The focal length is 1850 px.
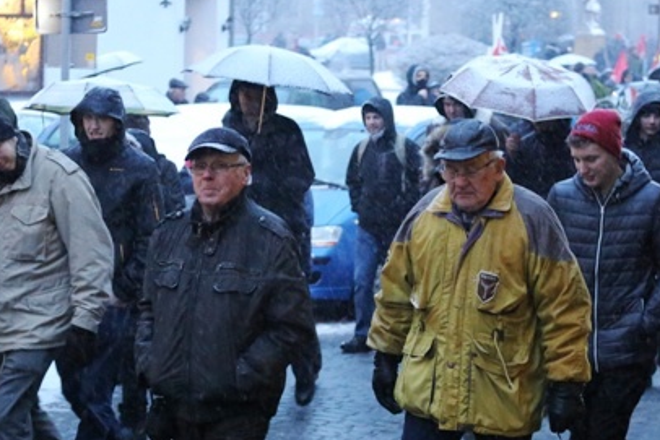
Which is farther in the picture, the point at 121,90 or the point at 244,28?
the point at 244,28

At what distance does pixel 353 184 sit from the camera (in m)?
13.3

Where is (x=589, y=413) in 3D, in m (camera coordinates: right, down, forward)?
(1.02, 0.76, 7.22)

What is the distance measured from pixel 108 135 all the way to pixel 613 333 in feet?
8.49

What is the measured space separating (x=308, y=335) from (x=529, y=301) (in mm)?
765

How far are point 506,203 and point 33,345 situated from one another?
222 cm

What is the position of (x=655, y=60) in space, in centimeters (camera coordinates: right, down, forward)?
(730, -357, 4124)

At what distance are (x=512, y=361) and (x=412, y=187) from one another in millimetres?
6895

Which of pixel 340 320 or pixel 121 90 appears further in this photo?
pixel 340 320

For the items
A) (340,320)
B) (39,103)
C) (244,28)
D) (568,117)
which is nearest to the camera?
(568,117)

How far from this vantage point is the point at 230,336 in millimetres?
6178

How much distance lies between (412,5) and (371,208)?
130 ft

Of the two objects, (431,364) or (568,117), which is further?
(568,117)

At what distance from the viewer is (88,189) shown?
7.62 meters

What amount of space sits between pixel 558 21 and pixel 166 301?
47.6 m

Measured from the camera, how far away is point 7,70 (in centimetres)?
3022

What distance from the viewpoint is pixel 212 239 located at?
6.27 m

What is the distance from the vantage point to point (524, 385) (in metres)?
6.20

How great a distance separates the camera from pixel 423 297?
20.7 ft

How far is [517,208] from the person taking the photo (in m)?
6.29

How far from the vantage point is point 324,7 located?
56288 millimetres

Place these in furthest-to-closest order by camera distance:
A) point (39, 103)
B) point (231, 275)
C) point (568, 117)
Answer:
point (39, 103)
point (568, 117)
point (231, 275)

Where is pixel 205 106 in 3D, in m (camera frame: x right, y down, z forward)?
(-1.21, -1.10, 17.97)
